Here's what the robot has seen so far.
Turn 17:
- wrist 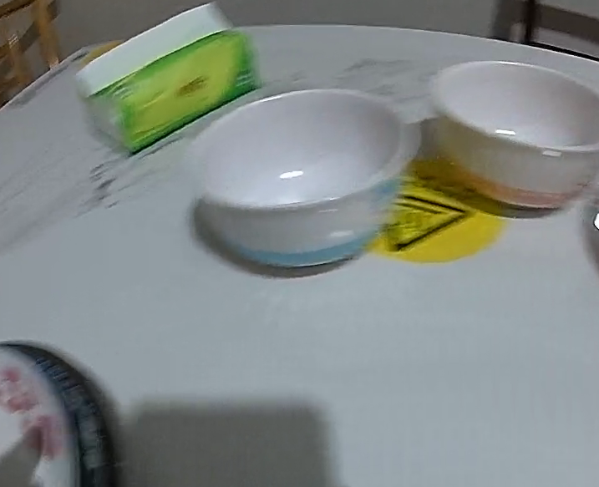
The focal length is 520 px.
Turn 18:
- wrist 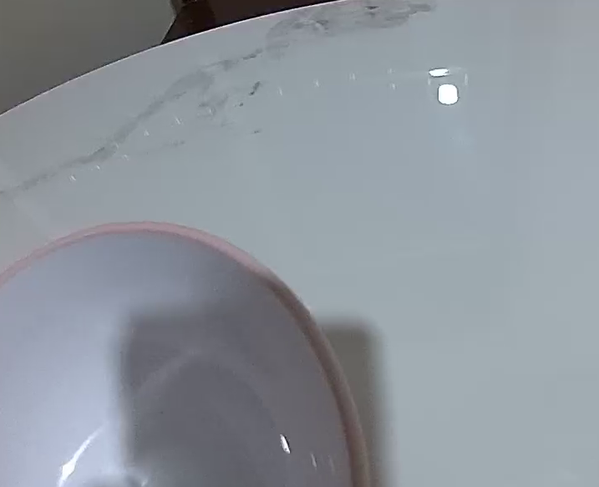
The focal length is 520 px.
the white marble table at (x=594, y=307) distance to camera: 7 inches
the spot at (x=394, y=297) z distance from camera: 8 inches
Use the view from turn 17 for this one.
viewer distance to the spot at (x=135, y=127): 16 inches
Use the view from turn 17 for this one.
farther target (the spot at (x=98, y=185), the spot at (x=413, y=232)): The spot at (x=98, y=185)
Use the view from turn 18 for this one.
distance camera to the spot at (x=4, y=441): 6 inches
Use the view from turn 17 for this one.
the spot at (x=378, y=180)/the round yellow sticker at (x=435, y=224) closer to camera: The spot at (x=378, y=180)
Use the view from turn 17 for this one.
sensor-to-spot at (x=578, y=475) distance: 7 inches
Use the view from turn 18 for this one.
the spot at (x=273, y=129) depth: 11 inches
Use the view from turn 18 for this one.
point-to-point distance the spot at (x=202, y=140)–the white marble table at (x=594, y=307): 9 inches
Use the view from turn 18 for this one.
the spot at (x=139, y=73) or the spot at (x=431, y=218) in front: The spot at (x=431, y=218)
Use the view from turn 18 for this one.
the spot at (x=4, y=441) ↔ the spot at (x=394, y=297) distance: 6 inches
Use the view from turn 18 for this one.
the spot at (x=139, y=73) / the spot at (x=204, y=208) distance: 7 inches
